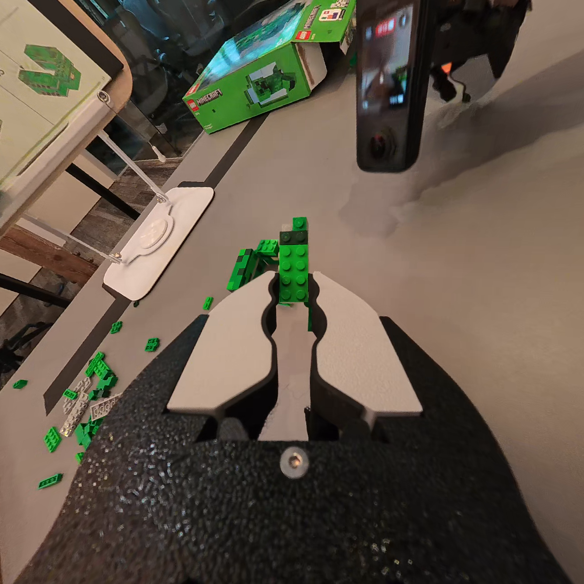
Query: I'd like the distance from the camera to the spot at x=225, y=205.
Result: The spot at x=225, y=205 lies at roughly 38.5 centimetres from the camera.
Query: Range to the spot at x=150, y=226?
Result: The camera's distance to the spot at x=150, y=226 comes out to 44.3 centimetres.
Query: Say whether the spot at x=67, y=533 sits closer to the lens than the spot at x=365, y=26 does.
Result: yes
Query: Please compare the spot at x=247, y=127 and the spot at x=357, y=364 and say which is nearer to the camera.
Result: Depth-wise, of the spot at x=247, y=127 and the spot at x=357, y=364, the nearer is the spot at x=357, y=364.
Query: Tell me the distance from the viewpoint to the spot at x=397, y=313.
Result: Along the camera's viewing axis, the spot at x=397, y=313 is 19.6 centimetres out.
